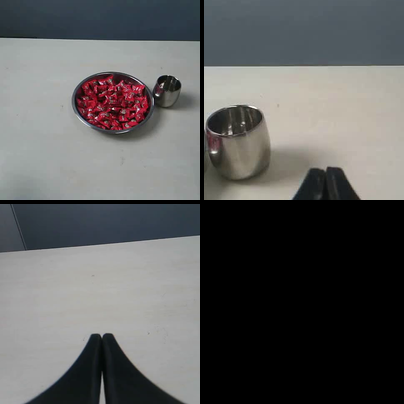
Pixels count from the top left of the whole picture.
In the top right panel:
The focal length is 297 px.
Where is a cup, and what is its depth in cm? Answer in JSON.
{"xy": [239, 141], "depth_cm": 33.5}
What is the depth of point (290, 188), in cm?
36.6
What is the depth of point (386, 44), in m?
0.95
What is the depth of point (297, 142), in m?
0.44
